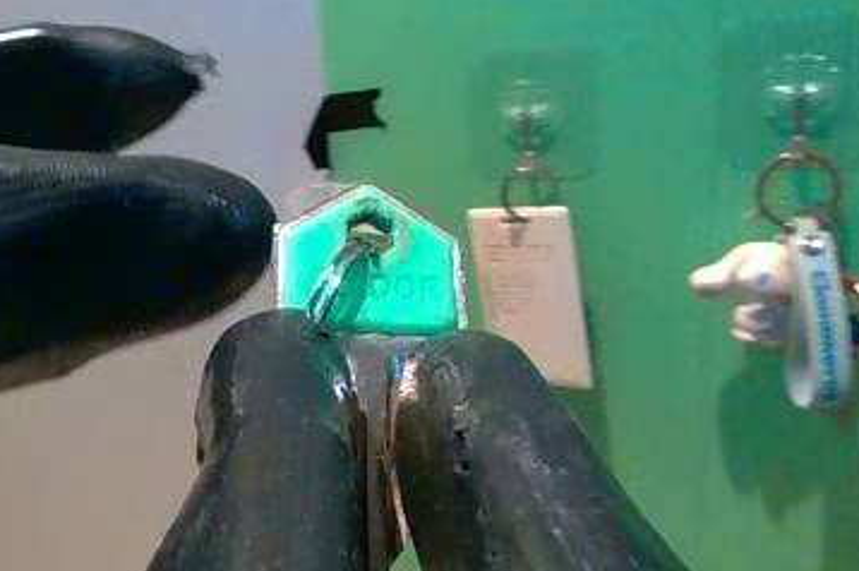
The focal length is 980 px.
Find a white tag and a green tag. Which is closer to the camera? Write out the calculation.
White tag: at (526, 260), depth ~ 37.0 cm
Green tag: at (361, 255), depth ~ 11.4 cm
Comparison: 11.4 < 37.0
Closer to the camera: green tag
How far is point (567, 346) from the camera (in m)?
0.37
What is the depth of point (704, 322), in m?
0.35
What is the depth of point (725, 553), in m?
0.38
